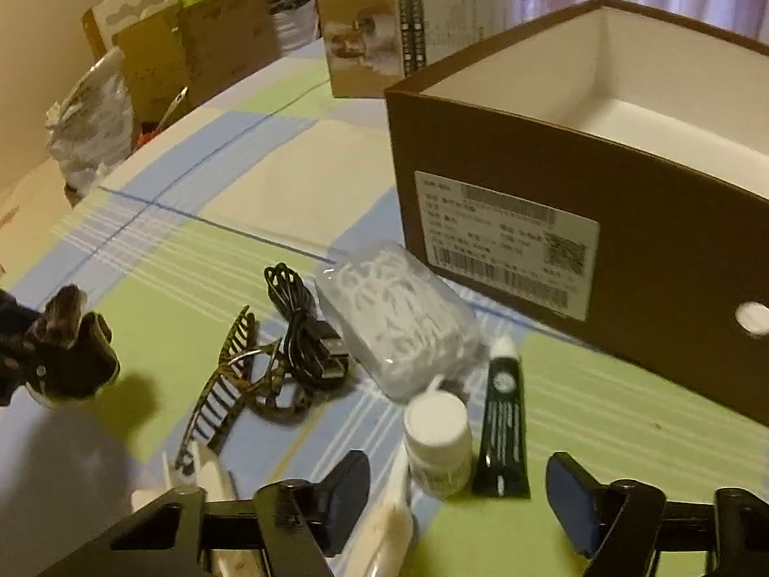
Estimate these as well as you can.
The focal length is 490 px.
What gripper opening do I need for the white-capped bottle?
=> 2.7cm.
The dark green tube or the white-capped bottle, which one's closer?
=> The white-capped bottle.
